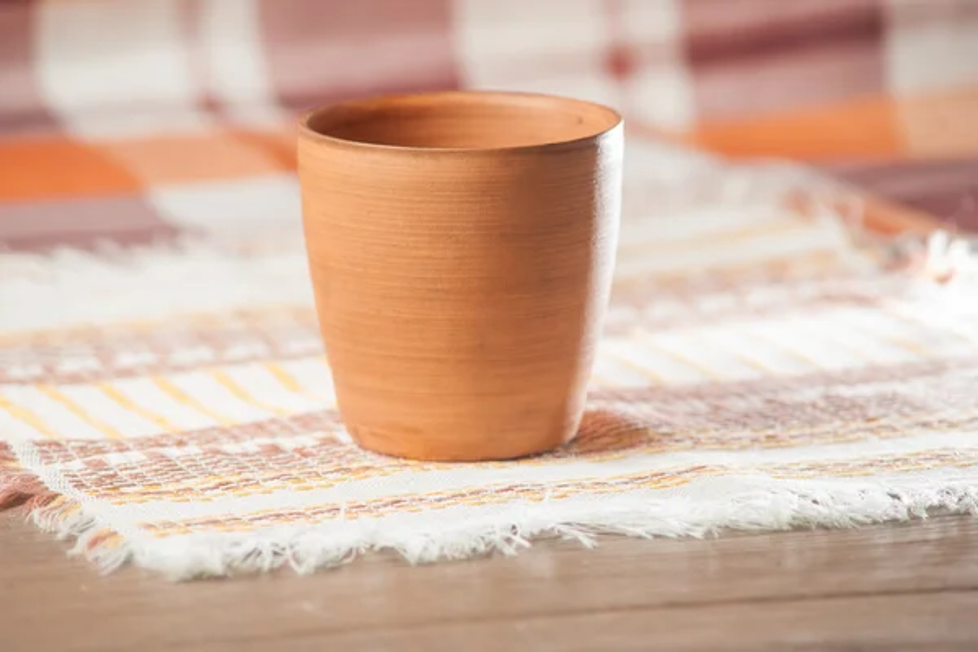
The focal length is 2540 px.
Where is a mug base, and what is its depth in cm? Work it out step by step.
Location: (455, 447)
Endpoints: (354, 440), (571, 440)
Size in the image = 571 - 354 = 217 px
Actual size: about 5.7 cm
Depth = focal length * actual size / size in the image = 2540 * 5.7 / 217 = 66.7 cm
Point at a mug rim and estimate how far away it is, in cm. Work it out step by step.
Location: (455, 96)
Endpoints: (299, 123), (621, 119)
Size in the image = sqrt((621 - 299)^2 + (123 - 119)^2) = 322 px
Actual size: about 8.6 cm
Depth = focal length * actual size / size in the image = 2540 * 8.6 / 322 = 67.8 cm
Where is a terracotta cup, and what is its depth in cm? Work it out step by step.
Location: (462, 266)
Endpoints: (458, 458), (462, 93)
Size in the image = sqrt((462 - 458)^2 + (458 - 93)^2) = 365 px
Actual size: about 9.5 cm
Depth = focal length * actual size / size in the image = 2540 * 9.5 / 365 = 66.1 cm
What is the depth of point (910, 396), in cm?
72.1
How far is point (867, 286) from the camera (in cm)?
85.1
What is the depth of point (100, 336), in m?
0.796
